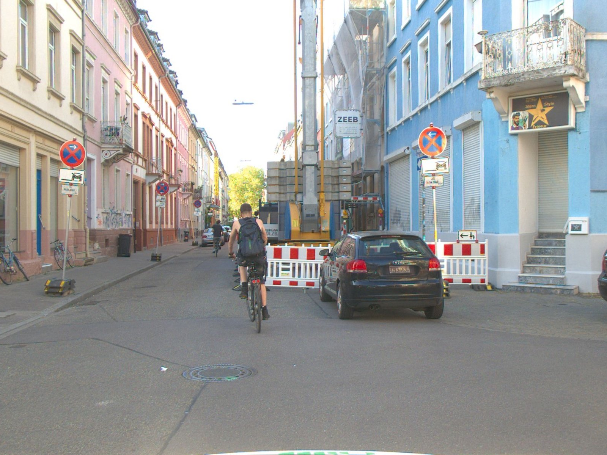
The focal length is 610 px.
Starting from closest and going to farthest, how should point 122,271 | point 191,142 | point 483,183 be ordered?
point 483,183 → point 122,271 → point 191,142

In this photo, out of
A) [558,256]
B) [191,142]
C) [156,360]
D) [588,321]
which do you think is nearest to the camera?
[156,360]

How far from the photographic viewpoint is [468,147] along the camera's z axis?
1609 cm

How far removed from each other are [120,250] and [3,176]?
11.7 meters

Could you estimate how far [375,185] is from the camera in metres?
27.9

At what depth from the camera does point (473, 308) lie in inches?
451

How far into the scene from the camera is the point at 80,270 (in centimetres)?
1975

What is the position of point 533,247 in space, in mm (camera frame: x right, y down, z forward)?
(5310, 434, 14205)

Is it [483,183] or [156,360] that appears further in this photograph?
[483,183]

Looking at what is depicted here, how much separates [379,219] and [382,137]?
3.70 metres

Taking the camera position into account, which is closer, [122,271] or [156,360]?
[156,360]

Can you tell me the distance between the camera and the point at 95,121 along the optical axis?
24.1 m

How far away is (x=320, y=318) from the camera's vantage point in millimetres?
10486

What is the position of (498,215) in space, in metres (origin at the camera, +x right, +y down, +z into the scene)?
(4.52, -0.26, 14.26)

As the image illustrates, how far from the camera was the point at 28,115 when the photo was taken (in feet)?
55.7

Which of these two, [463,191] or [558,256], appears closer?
[558,256]

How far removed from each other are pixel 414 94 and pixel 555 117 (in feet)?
28.6

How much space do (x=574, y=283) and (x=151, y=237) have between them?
29.7m

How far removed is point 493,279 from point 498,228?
1.13 metres

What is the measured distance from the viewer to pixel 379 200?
83.5 ft

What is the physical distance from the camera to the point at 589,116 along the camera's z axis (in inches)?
507

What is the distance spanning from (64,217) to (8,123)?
18.0 feet

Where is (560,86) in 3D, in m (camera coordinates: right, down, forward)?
(5.50, -2.89, 13.18)
